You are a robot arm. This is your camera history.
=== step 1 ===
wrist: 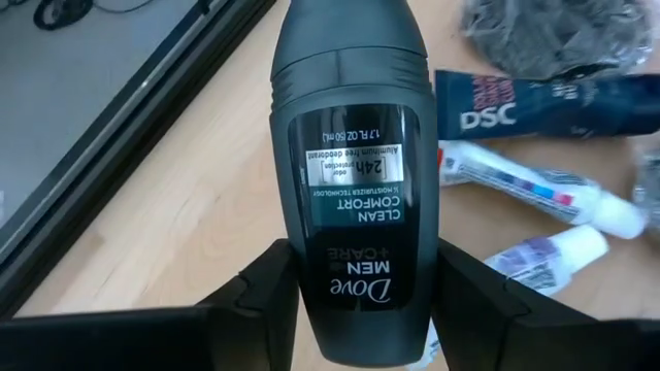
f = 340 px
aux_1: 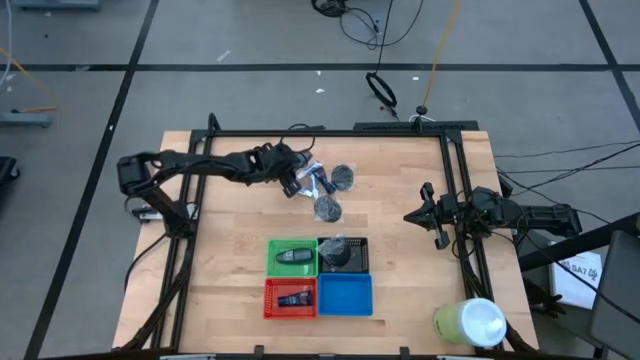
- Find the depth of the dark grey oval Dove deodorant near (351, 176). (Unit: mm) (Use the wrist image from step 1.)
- Its depth is about 79 millimetres.
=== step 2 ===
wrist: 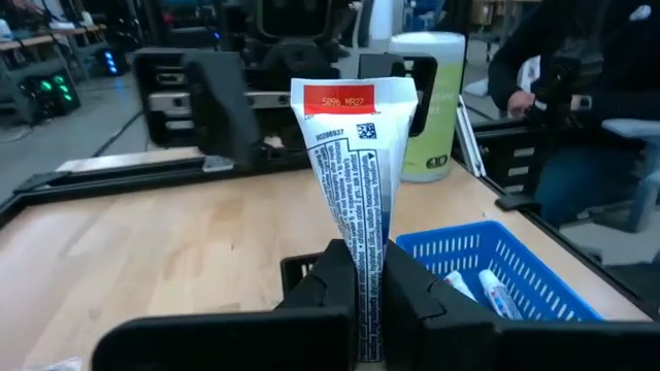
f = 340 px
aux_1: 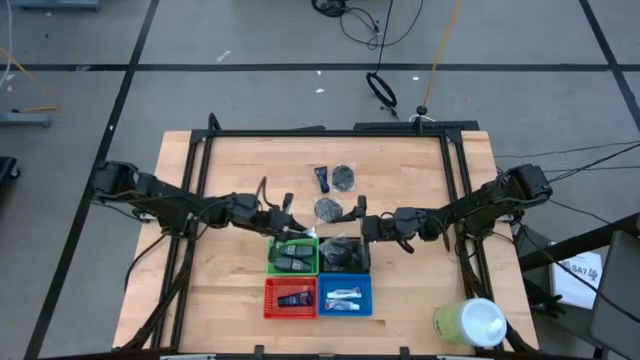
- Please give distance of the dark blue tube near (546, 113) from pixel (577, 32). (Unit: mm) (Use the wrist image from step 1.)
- Approximately 66 millimetres.
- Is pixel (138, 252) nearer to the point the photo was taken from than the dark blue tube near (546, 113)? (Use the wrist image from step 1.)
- Nope.
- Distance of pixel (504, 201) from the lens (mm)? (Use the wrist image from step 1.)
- Roughly 167 millimetres from the viewpoint.
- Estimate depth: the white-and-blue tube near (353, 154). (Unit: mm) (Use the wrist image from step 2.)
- About 90 millimetres.
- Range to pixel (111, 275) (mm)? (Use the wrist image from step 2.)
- Around 379 millimetres.
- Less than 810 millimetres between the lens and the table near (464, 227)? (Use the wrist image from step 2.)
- Yep.
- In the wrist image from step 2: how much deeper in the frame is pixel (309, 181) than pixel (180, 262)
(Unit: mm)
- That's about 158 millimetres.
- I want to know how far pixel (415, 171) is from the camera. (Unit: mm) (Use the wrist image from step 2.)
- The camera is 517 millimetres from pixel (415, 171).
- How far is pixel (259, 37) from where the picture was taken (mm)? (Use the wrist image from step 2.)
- Looks like 203 millimetres.
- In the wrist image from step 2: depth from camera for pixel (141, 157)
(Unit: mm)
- Depth: 658 millimetres.
